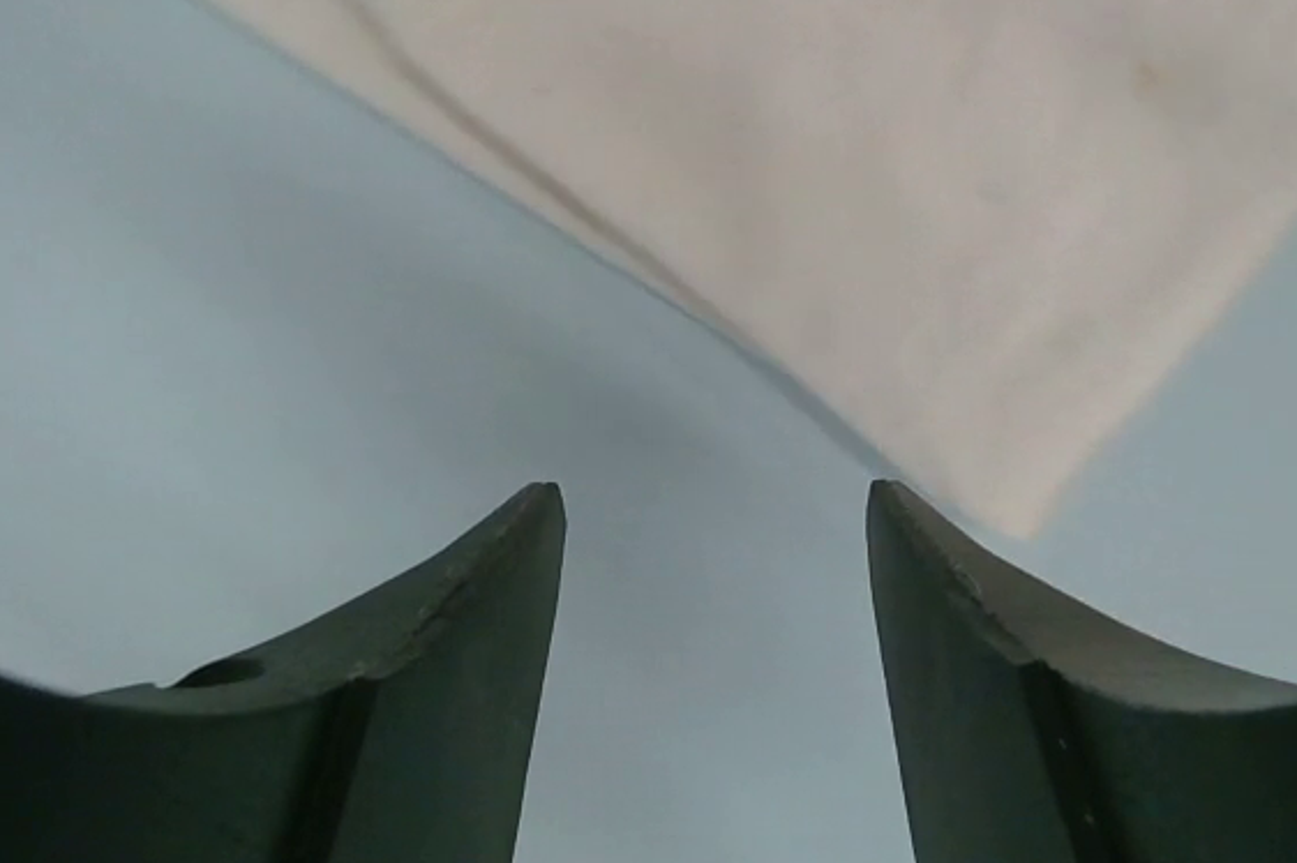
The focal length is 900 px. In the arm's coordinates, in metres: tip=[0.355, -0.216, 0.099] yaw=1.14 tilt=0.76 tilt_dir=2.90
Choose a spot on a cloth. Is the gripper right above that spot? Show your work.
Cloth: pixel (958, 116)
Where the gripper would land: (776, 424)
Error right in the image: about 0.044 m
Error up in the image: about 0.074 m
Image right, in the arm's axes = (cos(yaw), sin(yaw)) = (cos(1.14), sin(1.14)) = (0.418, 0.909)
Image up, in the arm's axes = (-sin(yaw), cos(yaw)) = (-0.909, 0.418)
Move = error right * image right + error up * image up = 0.044 * (0.418, 0.909) + 0.074 * (-0.909, 0.418) = (-0.049, 0.071) m
New position = tip + move = (0.355, -0.216) + (-0.049, 0.071) = (0.306, -0.145) m
Distance to move = sqrt((-0.049)^2 + 0.071^2) = 0.086 m
Lined up (within 0.02 m)? 0.086 >= 0.02, so no
